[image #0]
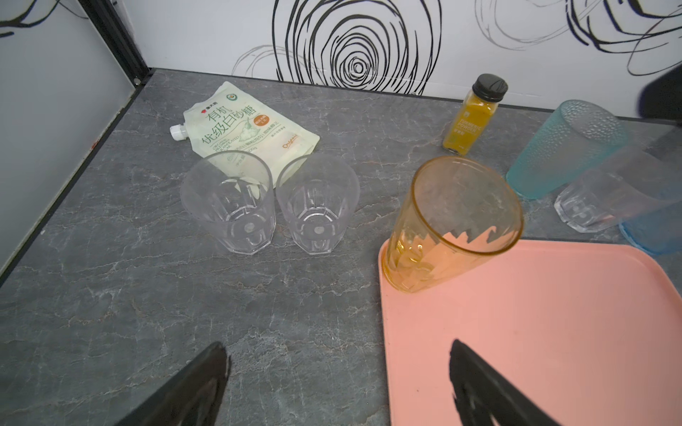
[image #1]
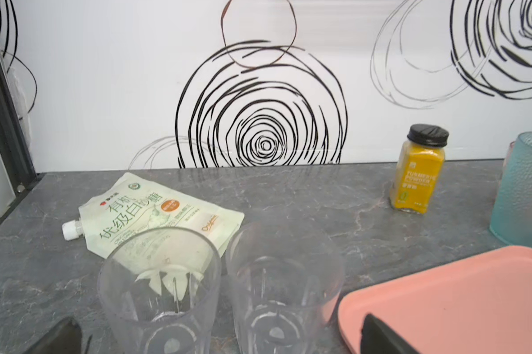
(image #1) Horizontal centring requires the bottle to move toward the left.
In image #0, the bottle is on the right.
